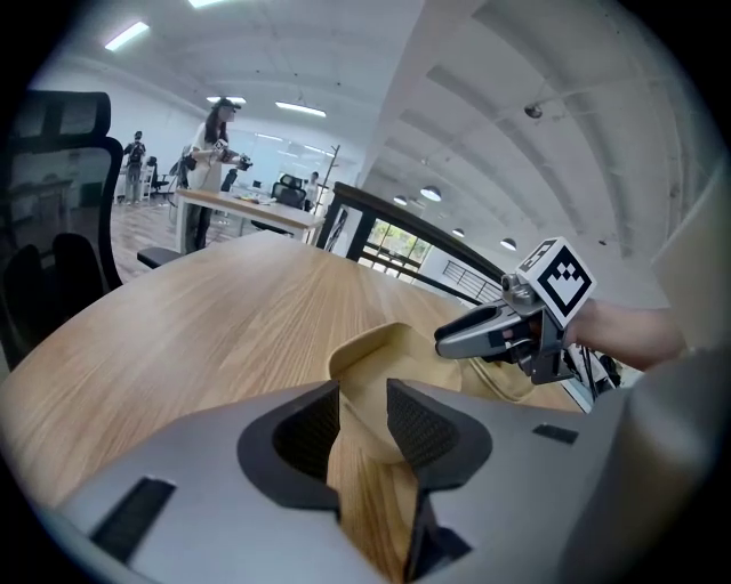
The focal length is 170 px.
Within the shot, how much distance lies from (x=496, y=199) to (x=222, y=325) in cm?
620.8

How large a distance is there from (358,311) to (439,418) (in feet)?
0.878

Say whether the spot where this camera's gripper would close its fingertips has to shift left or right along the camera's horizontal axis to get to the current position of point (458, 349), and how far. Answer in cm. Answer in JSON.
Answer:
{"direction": "right", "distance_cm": 10.2}

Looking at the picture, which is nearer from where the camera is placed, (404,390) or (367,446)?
(404,390)

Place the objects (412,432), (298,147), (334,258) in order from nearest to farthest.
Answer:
(412,432) → (334,258) → (298,147)

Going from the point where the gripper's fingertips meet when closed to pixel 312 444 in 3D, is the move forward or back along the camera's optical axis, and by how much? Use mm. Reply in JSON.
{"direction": "back", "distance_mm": 35}

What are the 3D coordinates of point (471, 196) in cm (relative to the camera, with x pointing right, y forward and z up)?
(331.8, 445.9, 308.9)

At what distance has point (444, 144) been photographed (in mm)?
3078

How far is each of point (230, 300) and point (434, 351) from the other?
0.281 meters

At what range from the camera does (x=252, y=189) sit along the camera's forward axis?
3300 mm

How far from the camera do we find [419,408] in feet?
0.252

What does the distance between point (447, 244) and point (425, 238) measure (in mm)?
107

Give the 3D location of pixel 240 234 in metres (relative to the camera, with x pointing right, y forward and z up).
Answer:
(-1.477, 1.746, 0.733)

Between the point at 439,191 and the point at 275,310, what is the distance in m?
4.608

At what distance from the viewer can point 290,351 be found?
182 mm

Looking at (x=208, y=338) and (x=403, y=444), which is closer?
(x=403, y=444)

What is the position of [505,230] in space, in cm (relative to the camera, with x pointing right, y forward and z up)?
(488.0, 482.1, 225.0)

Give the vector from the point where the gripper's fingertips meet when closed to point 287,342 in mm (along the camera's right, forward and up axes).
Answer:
(-99, 82, -3)

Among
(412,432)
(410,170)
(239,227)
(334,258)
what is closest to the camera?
(412,432)

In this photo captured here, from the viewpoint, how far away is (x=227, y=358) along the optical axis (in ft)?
0.450

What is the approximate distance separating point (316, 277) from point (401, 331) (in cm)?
23.6

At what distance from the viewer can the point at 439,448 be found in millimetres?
60

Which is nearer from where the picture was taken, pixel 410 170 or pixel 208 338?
pixel 208 338

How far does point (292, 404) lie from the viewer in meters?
0.072

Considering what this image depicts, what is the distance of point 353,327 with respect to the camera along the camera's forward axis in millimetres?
276

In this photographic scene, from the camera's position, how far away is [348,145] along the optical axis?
3.588 meters

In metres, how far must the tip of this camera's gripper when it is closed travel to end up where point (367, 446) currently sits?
0.075
